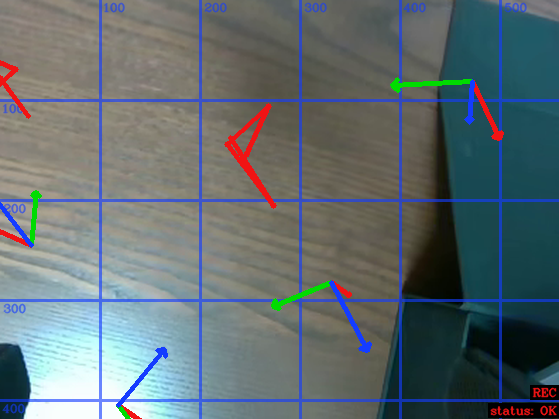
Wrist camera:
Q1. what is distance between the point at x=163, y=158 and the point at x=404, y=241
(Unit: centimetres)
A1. 19.2cm.

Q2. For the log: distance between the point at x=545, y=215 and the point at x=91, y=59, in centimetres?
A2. 33.8cm.

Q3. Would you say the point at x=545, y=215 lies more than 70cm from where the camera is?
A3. Nope.

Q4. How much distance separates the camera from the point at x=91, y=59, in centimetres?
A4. 32.3cm.

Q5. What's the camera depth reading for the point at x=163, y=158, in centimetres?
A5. 32.9cm.

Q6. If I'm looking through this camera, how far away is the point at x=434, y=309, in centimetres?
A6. 31.4cm.

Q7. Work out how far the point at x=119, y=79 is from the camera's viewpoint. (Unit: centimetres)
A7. 32.6cm.

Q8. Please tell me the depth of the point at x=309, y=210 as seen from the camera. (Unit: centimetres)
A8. 34.8cm.

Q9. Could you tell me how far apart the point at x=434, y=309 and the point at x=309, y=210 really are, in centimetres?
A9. 10.8cm.

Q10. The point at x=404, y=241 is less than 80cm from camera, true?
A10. Yep.

